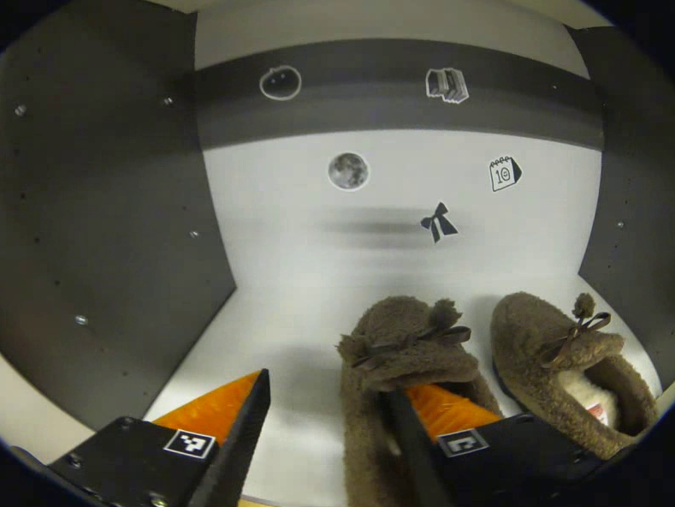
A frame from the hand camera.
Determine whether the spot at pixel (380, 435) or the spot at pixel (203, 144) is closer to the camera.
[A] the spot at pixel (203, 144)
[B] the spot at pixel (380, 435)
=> B
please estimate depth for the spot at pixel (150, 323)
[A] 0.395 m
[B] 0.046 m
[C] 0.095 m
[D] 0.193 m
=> D
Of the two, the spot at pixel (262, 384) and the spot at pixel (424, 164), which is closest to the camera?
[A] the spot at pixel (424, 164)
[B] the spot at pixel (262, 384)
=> B
